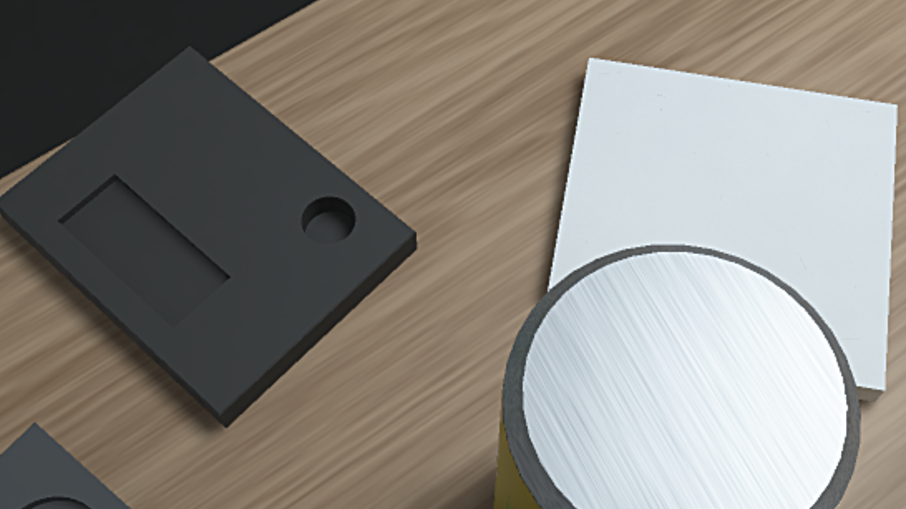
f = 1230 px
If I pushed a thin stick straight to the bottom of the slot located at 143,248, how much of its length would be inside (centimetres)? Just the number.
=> 0.3
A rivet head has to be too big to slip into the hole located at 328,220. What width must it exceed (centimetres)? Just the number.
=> 1.7
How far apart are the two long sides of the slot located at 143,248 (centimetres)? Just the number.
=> 2.3
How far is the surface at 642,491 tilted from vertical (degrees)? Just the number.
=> 90
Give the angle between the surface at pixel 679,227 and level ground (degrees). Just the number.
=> 0
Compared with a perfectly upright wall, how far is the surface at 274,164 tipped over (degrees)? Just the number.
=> 90
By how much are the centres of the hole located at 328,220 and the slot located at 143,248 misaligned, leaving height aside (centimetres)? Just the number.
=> 5.7
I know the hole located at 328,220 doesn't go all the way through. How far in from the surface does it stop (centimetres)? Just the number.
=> 0.9
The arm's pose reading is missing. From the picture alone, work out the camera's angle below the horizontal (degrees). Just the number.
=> 62
